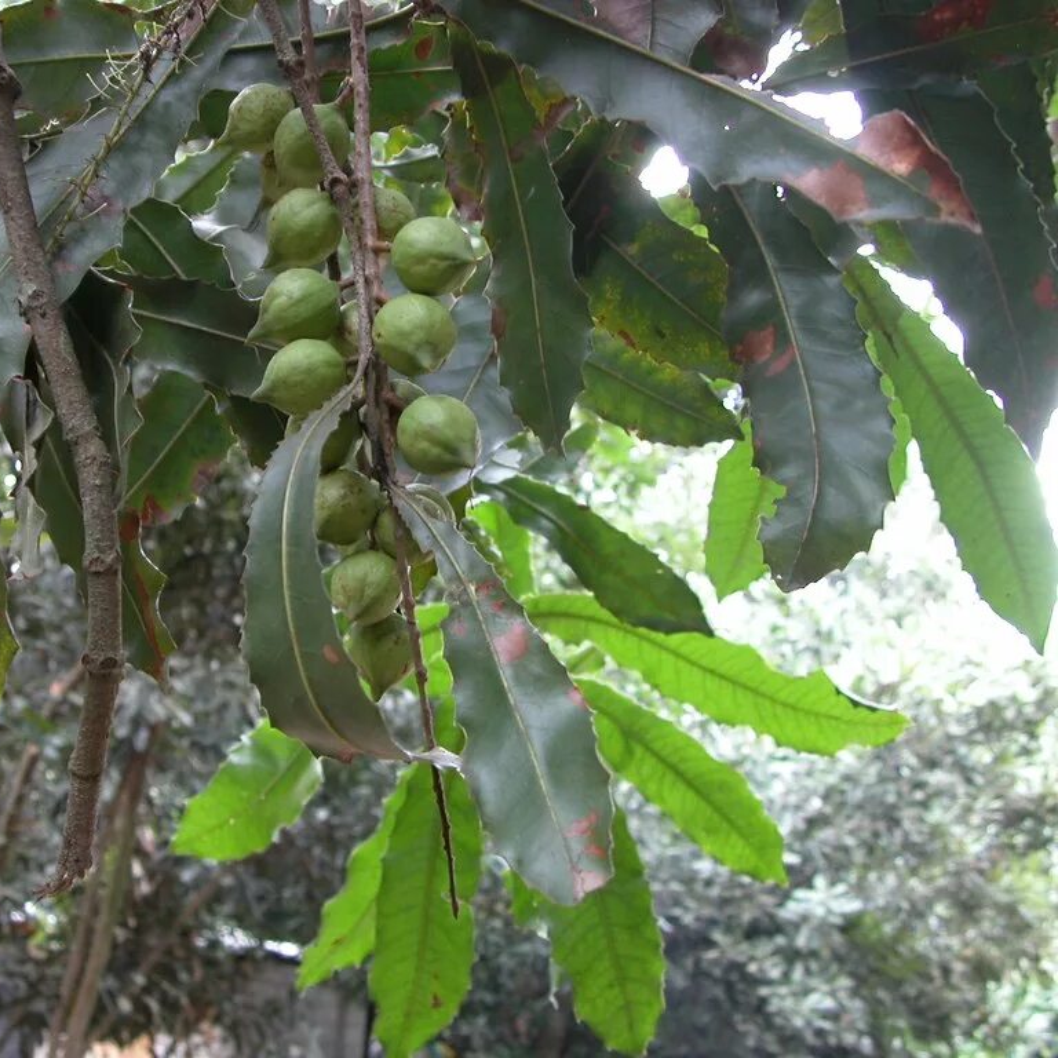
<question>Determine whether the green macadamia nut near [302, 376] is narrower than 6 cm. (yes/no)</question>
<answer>Yes</answer>
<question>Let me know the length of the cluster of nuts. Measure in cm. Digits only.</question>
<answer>18.4</answer>
